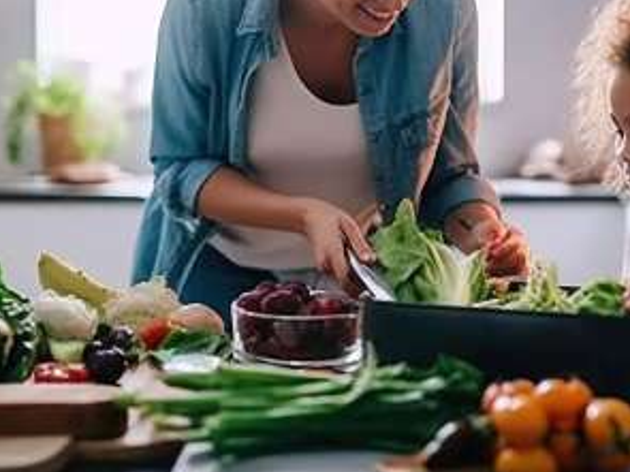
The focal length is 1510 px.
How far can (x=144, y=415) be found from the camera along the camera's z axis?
4.07 ft

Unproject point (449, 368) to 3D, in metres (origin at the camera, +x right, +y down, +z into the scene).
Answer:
(0.11, 0.10, 1.18)

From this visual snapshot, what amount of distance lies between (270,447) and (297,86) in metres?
1.02

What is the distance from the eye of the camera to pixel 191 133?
6.84 ft

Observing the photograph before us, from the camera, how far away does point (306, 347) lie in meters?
1.49

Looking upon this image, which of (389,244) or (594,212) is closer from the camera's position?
(389,244)

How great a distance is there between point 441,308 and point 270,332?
0.30 m

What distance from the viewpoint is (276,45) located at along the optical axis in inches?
80.5

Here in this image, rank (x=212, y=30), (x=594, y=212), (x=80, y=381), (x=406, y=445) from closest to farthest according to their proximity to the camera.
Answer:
1. (x=406, y=445)
2. (x=80, y=381)
3. (x=212, y=30)
4. (x=594, y=212)

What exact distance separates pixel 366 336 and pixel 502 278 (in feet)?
1.75

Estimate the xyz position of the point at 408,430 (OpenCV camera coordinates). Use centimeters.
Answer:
(7, 14, 113)

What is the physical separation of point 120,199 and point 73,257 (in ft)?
0.63

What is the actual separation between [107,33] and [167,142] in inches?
92.8

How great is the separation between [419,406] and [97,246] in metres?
2.77

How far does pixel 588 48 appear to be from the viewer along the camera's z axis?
1.99m

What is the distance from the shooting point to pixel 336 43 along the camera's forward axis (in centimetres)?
213

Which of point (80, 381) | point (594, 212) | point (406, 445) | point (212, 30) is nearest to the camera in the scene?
point (406, 445)

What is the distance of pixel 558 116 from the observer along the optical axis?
14.0ft

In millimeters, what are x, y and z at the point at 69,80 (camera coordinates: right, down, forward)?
(-658, -419, 4105)

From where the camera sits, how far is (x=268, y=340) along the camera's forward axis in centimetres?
149

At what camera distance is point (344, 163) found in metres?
2.14

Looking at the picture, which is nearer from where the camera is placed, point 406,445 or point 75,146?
point 406,445

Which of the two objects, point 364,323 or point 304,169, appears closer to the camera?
point 364,323
